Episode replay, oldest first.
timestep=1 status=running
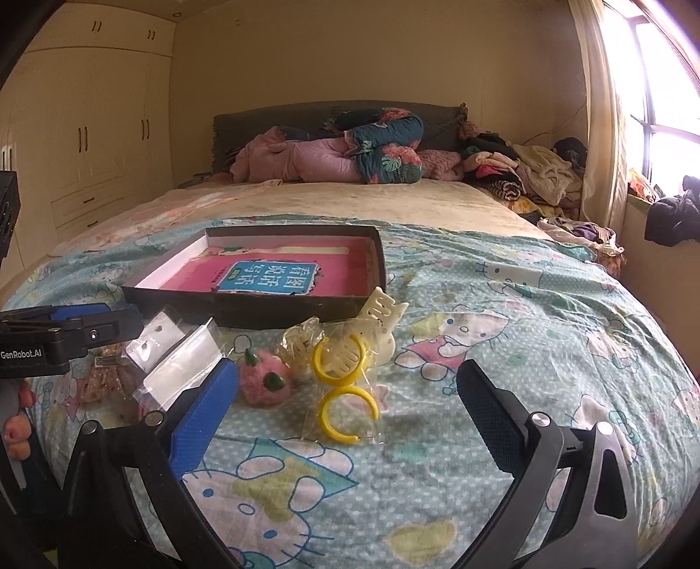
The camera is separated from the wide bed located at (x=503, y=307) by 0.263 m.
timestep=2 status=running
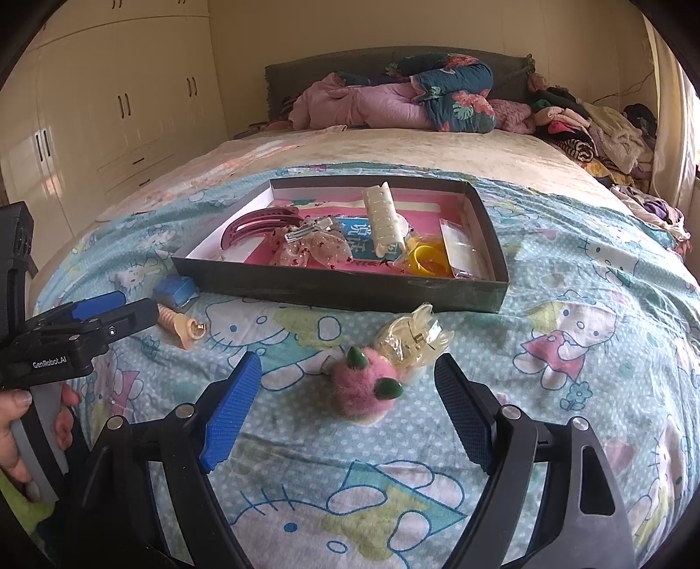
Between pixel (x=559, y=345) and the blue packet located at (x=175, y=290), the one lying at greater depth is the blue packet located at (x=175, y=290).
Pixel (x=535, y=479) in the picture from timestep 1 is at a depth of 0.039 m.
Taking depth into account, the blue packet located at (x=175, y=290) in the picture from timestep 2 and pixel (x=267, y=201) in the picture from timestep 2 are 0.230 m apart.
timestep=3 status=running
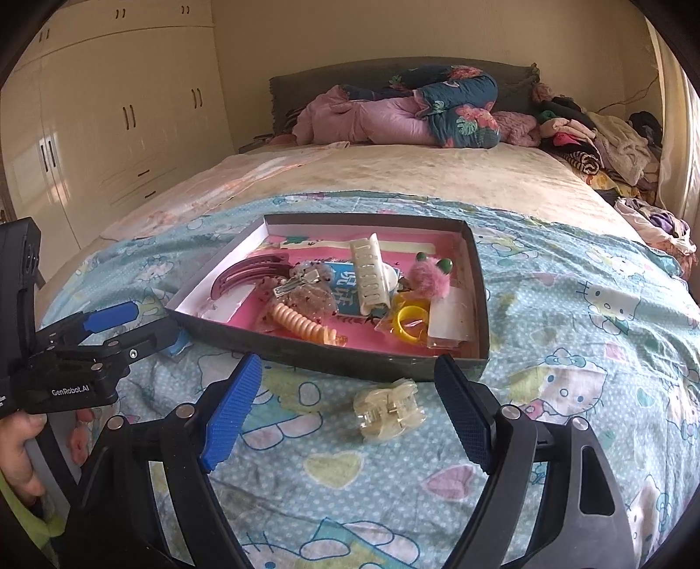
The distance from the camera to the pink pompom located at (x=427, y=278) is 0.214 m.
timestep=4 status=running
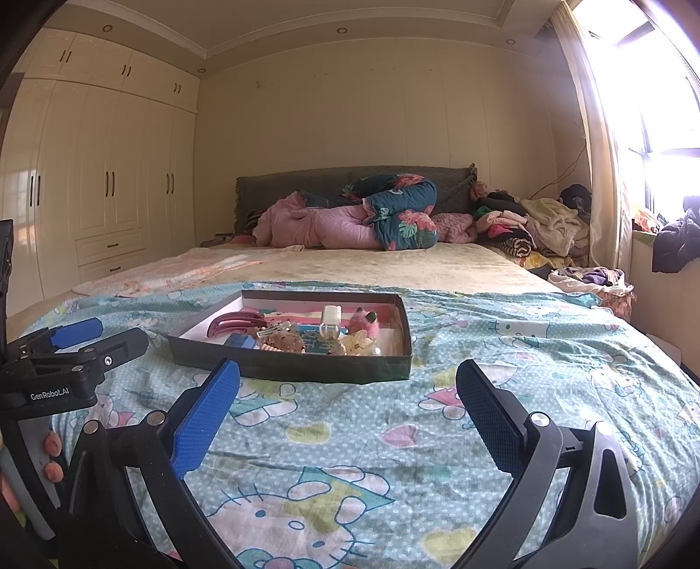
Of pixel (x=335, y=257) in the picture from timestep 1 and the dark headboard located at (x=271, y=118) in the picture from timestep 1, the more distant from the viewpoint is the dark headboard located at (x=271, y=118) in the picture from timestep 1.
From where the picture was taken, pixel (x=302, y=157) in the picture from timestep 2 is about 0.656 m away.
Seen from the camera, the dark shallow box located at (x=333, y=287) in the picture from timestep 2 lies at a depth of 0.193 m.
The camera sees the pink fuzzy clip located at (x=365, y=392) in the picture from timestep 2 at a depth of 0.131 m.
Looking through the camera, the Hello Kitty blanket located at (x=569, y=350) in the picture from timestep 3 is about 0.175 m away.
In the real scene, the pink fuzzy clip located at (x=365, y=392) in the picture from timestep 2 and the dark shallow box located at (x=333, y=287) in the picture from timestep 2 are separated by 0.085 m, point to point.
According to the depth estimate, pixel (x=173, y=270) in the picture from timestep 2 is 0.282 m from the camera.
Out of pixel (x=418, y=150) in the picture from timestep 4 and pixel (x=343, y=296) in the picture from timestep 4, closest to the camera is pixel (x=343, y=296) in the picture from timestep 4.
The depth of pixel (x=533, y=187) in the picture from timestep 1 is 1.320 m.
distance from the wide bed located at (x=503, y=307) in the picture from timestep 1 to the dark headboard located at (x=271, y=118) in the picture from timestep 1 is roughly 2.290 m
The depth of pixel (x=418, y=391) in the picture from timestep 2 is 0.150 m.
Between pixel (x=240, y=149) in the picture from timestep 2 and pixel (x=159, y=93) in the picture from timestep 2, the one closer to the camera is pixel (x=240, y=149) in the picture from timestep 2.
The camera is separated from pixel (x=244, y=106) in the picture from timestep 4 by 2.260 m.
